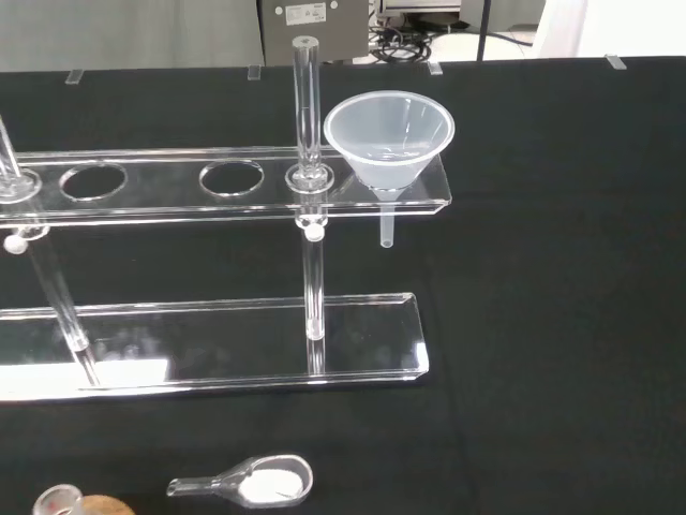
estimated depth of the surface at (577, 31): 1.760m
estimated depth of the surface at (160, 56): 1.507m
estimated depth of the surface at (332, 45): 1.869m
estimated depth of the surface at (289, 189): 0.460m
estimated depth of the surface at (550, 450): 0.523m
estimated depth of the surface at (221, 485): 0.475m
